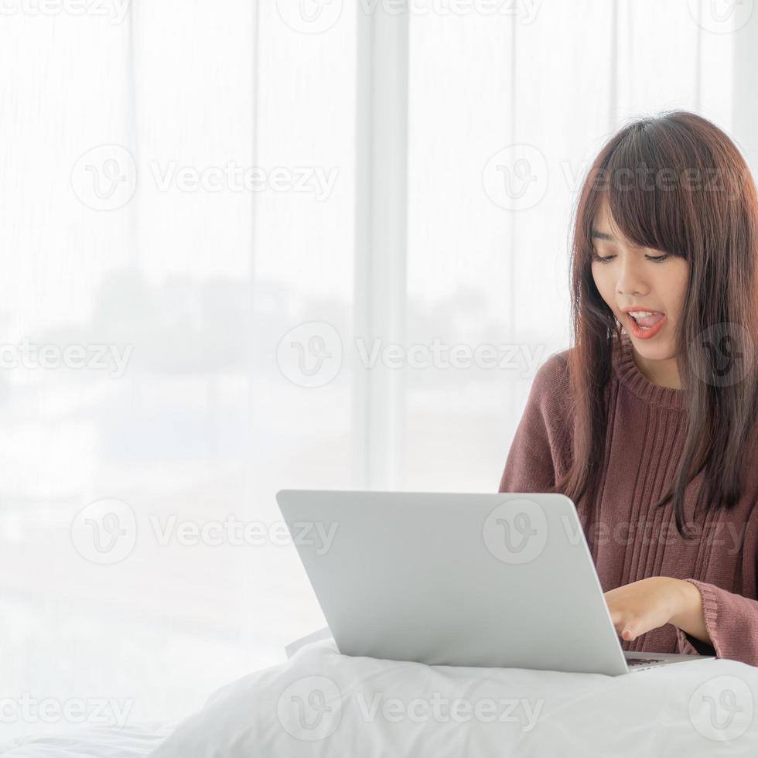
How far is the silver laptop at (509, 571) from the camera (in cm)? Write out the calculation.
Opposite edges: (276, 495), (690, 657)
True span: about 38.5 cm
Span in the image = sqrt((690 - 276)^2 + (657 - 495)^2) = 445 px
Focal length: about 2630 px
Depth = focal length * true span / span in the image = 2630 * 38.5 / 445 = 227.5 cm
